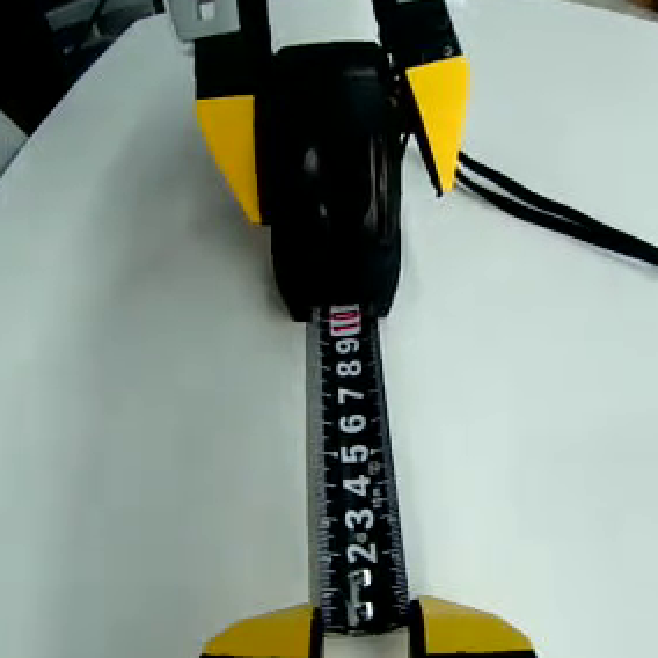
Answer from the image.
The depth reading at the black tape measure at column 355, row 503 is 12.8 cm.
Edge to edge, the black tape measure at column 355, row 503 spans 2.3 cm.
